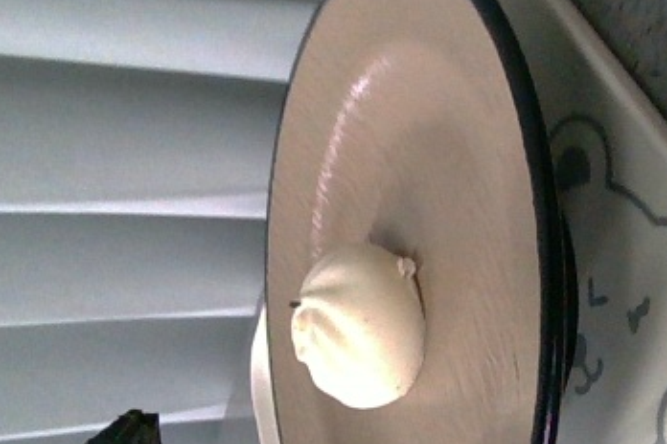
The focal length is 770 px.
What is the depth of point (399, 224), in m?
0.27
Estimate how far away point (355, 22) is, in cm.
24.9
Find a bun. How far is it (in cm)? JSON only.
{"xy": [355, 326], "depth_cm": 24.0}
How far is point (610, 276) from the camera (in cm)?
19.5
